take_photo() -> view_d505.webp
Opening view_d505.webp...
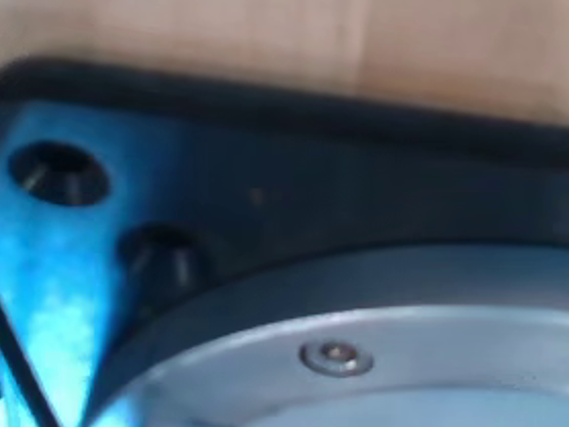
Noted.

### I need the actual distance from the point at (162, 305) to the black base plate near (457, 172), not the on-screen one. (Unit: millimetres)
about 39 mm

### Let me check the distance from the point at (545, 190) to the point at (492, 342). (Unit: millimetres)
about 18 mm

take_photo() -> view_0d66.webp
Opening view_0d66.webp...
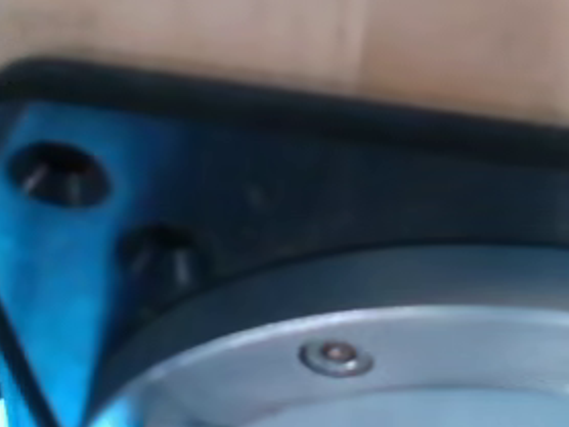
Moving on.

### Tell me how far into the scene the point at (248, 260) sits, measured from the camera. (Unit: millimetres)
about 147 mm

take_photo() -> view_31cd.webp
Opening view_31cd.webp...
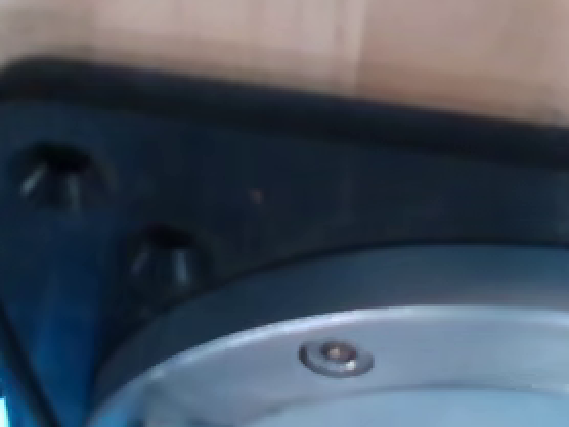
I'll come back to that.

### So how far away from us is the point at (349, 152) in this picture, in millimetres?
about 135 mm

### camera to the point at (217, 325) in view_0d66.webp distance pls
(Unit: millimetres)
about 143 mm

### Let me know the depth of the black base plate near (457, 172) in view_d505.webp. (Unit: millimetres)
about 135 mm

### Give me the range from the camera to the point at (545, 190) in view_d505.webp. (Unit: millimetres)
about 134 mm

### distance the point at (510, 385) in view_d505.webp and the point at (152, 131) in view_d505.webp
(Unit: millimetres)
about 49 mm

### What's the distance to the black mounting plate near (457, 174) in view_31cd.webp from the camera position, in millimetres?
about 135 mm

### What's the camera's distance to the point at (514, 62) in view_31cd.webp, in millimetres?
about 130 mm

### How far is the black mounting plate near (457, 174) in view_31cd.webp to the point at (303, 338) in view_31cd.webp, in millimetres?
about 26 mm

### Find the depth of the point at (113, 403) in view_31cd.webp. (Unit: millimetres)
about 157 mm

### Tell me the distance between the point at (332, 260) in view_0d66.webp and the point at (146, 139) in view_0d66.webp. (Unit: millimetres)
about 25 mm

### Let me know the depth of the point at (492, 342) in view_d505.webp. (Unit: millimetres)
about 138 mm

